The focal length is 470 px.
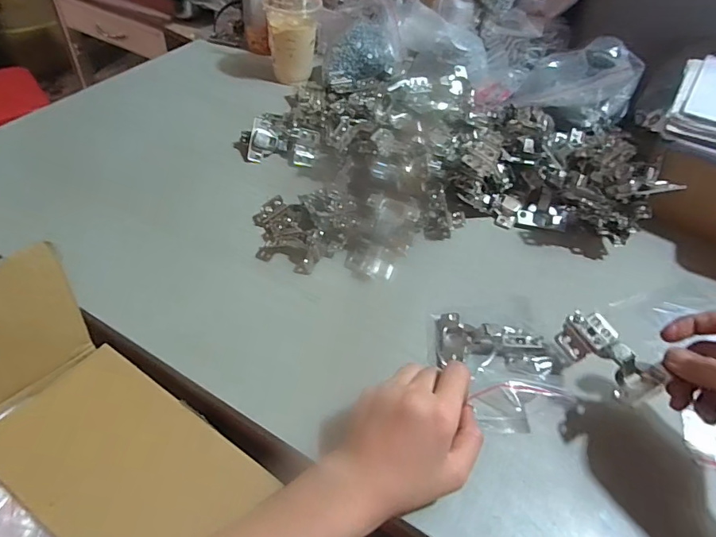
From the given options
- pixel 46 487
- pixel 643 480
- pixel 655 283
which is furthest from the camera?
pixel 655 283

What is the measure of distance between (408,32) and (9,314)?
2.246 ft

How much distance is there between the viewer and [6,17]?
1.724m

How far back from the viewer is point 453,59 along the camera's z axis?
0.735m

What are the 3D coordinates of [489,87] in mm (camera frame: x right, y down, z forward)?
(208, -288, 754)

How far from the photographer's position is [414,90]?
2.391ft

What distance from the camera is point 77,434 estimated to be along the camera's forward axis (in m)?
0.489

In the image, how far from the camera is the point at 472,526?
35.4cm

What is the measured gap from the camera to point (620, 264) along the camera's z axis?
0.561 m

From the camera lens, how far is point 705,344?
0.382 meters

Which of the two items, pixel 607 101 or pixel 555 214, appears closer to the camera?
pixel 555 214

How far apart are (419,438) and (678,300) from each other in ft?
1.235

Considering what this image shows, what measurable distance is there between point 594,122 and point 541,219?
21.5 cm

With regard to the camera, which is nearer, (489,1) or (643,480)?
(643,480)

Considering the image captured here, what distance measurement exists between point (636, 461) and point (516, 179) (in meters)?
0.352

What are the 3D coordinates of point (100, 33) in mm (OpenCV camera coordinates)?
(-665, -607, 1185)

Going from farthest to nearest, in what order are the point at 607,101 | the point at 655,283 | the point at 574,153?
the point at 607,101 → the point at 574,153 → the point at 655,283

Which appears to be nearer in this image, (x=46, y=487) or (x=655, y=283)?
(x=46, y=487)

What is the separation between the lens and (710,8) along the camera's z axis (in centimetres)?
66.6

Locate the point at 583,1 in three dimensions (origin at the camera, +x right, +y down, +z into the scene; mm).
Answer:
(354, -420, 750)

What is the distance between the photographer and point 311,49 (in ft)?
2.486

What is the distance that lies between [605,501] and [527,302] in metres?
0.196

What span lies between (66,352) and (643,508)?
1.640 ft
